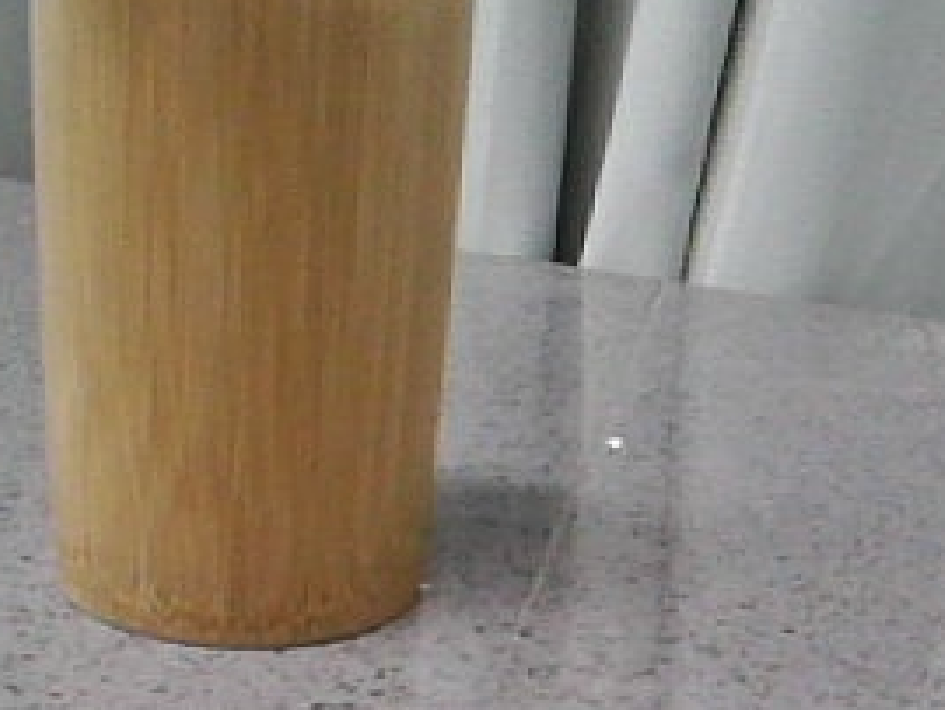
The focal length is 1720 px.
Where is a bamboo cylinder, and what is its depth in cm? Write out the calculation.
Pixel: (250, 99)
Edges: (43, 290), (449, 290)
Apparent size = 449 - 43 = 406 px
True size ≈ 7.8 cm
Distance from the camera = focal length * true size / apparent size = 1720 * 7.8 / 406 = 33.0 cm
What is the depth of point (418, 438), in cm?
35.5
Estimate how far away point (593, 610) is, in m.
0.389
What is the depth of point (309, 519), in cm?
34.2
